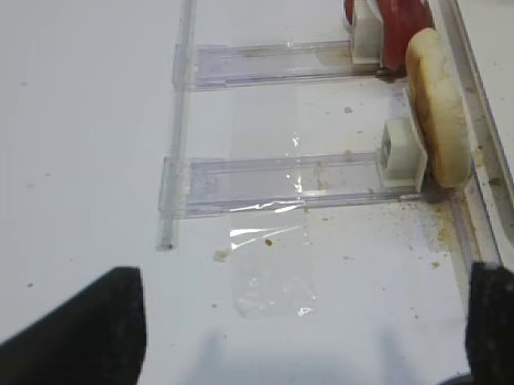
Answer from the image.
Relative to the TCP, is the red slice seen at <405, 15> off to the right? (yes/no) yes
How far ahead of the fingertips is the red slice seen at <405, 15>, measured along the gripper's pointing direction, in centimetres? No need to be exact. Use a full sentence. The axial distance from the jaws to the red slice seen at <405, 15> is 24 centimetres.
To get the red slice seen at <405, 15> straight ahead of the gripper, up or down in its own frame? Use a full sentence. To aim directly at the red slice seen at <405, 15>, the end effector must shift, in its own frame, up.
